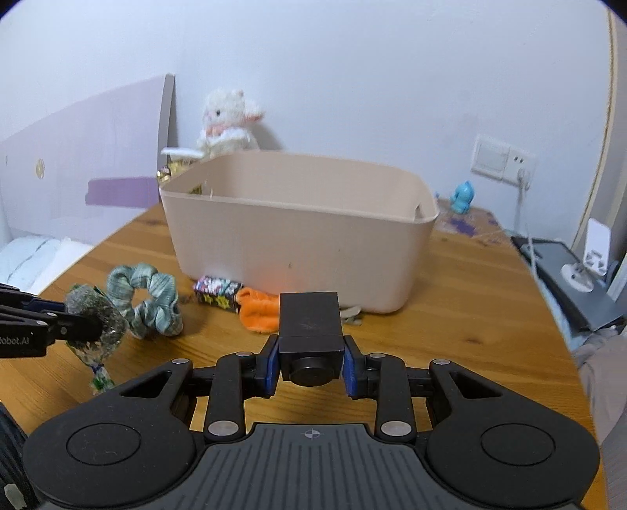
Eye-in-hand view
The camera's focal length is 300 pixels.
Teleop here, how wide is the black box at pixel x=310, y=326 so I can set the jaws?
2.9 cm.
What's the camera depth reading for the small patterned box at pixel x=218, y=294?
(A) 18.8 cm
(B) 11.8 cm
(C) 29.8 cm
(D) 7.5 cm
(C) 29.8 cm
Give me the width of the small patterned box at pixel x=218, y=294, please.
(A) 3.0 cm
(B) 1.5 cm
(A) 3.0 cm
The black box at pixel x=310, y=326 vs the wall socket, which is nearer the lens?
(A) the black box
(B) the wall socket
(A) the black box
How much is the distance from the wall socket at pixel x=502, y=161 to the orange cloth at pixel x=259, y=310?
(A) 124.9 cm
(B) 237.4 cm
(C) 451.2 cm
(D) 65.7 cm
(D) 65.7 cm
